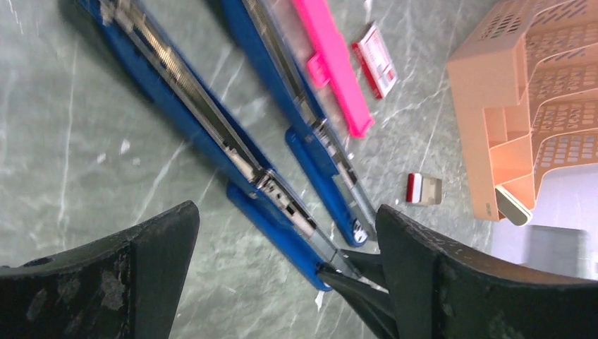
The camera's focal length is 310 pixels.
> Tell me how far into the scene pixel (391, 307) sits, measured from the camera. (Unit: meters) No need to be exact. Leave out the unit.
0.21
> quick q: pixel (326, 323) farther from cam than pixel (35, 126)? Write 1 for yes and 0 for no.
1
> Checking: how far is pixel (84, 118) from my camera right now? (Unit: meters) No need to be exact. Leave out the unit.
0.15
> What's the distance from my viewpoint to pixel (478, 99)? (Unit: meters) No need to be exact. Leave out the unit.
0.46
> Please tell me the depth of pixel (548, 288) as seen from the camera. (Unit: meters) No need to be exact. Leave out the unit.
0.05
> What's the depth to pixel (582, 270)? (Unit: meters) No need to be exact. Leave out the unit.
0.63
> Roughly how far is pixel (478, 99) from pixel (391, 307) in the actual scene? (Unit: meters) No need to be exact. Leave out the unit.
0.39
